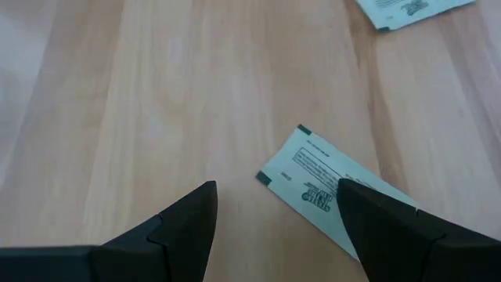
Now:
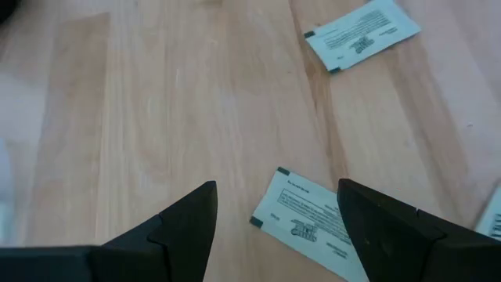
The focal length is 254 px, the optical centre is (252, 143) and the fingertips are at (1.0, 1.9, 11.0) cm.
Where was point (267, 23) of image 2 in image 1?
out of view
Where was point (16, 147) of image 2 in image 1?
[12, 84]
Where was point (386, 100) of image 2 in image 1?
[438, 65]
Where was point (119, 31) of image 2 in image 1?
out of view
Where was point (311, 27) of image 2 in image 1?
out of view
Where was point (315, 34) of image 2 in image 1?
out of view
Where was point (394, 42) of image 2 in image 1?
[450, 7]
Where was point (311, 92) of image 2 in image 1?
[355, 49]
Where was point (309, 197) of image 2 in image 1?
[329, 162]
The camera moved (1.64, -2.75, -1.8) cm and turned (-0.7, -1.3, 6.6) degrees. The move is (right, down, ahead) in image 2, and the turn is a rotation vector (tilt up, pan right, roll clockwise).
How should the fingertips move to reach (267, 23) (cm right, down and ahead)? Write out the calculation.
Match in image 1: out of view, so can't triangulate
Depth ≈ 17.4 cm
Right of the camera = (x - centre x) * depth / focal length = (267 - 252) * 17.4 / 254 = 1.0 cm
Down from the camera = (y - centre y) * depth / focal length = (23 - 143) * 17.4 / 254 = -8.2 cm
From the fingertips = (right, down, depth) - fingertips = (1.0, -8.2, 17.4) - (1.0, 1.9, 11.0) = (0.0, -10.1, 6.4) cm
Between the fingers? no
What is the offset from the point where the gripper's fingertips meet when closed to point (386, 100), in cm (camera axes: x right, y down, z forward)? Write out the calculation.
Match in image 1: (438, 65)
Lens distortion: small
Corrected for the turn = (438, 65) rotated by (0.7, 1.3, -6.6) degrees = (437, 39)
Disparity in y = 39 - 100 = -61 px
Pixels from centre = 39 - 143 = -104 px
Depth = (focal length * move down - pixels from centre * move ahead) / disparity = (254 * (-2.75) - (-104) * (-1.8)) / (-61) = (-698.5 - 187.2) / (-61) = -885.7 / (-61) = 14.5 cm
Right of the camera = (x - centre x) * depth / focal length = (386 - 252) * 14.5 / 254 = 7.6 cm
Down from the camera = (y - centre y) * depth / focal length = (100 - 143) * 14.5 / 254 = -2.5 cm
From the fingertips = (right, down, depth) - fingertips = (7.6, -2.5, 14.5) - (1.0, 1.9, 11.0) = (6.6, -4.4, 3.5) cm
Between the fingers? no
